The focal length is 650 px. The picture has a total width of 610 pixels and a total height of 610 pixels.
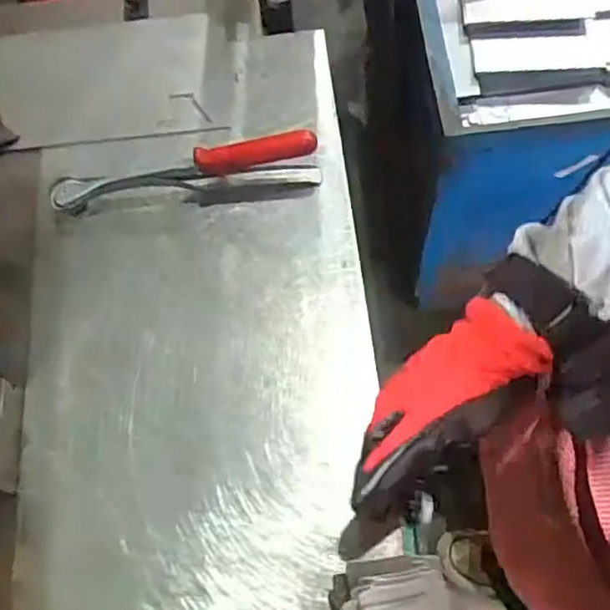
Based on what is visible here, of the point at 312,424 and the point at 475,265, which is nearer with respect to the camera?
the point at 312,424

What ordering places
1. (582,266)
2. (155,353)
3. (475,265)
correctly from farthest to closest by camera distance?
1. (475,265)
2. (155,353)
3. (582,266)

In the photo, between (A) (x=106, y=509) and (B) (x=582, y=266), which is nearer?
(B) (x=582, y=266)

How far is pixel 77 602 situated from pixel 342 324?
262 millimetres

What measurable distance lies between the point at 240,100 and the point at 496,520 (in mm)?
424

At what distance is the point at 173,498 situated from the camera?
1.481 feet

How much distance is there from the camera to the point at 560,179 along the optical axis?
1143mm

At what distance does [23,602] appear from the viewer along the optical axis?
430 mm

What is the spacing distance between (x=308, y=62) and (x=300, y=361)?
29.4 centimetres

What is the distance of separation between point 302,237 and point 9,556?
1.040 ft

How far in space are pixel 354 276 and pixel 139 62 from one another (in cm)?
29.1

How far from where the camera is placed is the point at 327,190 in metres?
0.539

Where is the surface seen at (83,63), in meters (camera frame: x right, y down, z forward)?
(-0.202, -0.220, 0.593)

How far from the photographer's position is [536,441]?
0.500m

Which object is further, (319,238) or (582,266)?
(319,238)

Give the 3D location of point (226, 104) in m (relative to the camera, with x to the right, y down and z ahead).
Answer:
(-0.070, -0.177, 0.577)

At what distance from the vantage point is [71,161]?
0.559 metres

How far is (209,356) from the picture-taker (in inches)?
19.09

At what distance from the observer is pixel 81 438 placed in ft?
1.531

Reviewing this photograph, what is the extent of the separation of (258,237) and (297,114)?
5.01 inches

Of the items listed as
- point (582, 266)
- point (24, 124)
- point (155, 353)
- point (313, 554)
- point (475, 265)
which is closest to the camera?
point (582, 266)

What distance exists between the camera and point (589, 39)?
4.708ft

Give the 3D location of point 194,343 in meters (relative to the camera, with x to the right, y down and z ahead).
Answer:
(-0.083, 0.029, 0.488)
